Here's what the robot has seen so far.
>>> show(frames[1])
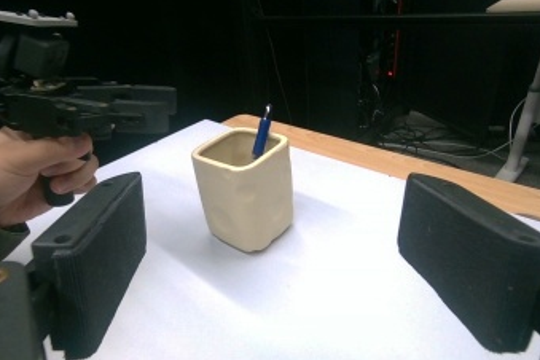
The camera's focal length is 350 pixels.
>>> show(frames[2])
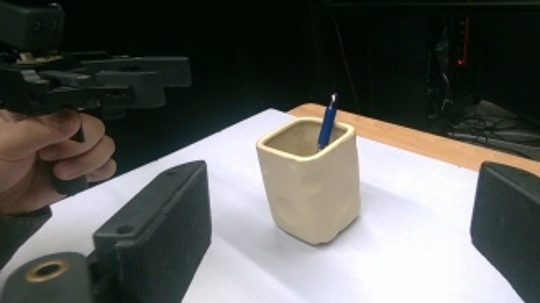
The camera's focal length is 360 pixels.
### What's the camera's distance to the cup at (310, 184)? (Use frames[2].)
Approximately 326 millimeters

